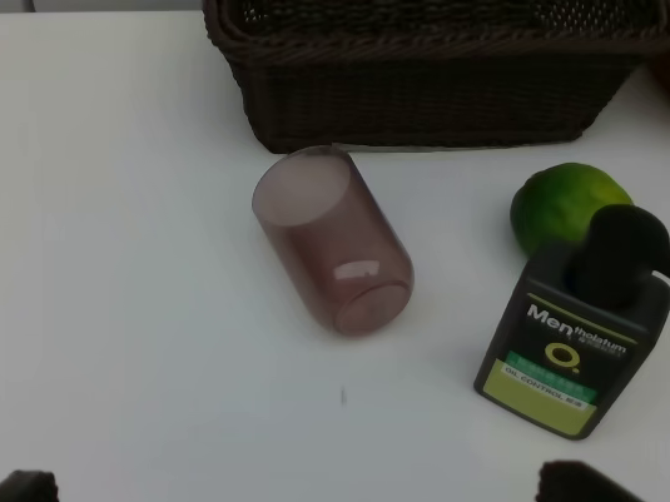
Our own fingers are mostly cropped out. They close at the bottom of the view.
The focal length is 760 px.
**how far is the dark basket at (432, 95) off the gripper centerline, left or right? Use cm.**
9.9 cm right

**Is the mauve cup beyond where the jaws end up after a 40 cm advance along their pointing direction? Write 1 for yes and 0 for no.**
0

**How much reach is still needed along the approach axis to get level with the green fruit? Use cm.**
32.6 cm

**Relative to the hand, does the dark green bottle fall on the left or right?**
right

